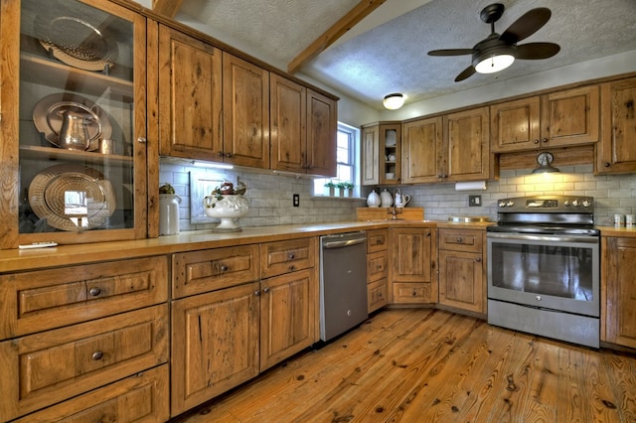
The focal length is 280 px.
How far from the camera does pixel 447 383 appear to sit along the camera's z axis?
1.75 metres

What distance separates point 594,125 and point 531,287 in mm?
1555

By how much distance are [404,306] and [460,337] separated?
0.74 m

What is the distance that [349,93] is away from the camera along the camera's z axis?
3.57m

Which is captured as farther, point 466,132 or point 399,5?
point 466,132

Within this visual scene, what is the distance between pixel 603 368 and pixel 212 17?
3738mm

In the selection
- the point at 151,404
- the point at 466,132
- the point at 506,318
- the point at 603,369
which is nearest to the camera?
the point at 151,404

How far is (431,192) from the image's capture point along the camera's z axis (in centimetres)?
372

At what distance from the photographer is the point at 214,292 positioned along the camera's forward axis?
1505mm

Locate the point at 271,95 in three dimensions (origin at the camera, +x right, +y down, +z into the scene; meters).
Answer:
(-0.38, -0.94, 2.28)

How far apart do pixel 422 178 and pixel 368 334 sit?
2004 millimetres

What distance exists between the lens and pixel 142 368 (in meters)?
1.26

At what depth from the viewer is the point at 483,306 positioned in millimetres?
2715

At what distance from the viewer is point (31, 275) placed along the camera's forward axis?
3.31ft

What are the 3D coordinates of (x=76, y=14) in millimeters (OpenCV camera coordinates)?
(-1237, -1009, 1429)

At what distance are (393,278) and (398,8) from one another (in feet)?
7.98

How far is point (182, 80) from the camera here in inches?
68.4

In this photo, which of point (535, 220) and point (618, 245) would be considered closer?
point (618, 245)

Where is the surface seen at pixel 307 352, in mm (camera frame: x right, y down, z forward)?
(-79, 1070, 2127)

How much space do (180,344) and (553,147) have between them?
11.6ft

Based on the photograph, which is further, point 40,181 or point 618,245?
point 618,245

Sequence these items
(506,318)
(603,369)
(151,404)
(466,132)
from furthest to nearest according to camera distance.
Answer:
(466,132)
(506,318)
(603,369)
(151,404)

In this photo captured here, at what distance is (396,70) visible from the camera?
2939 millimetres
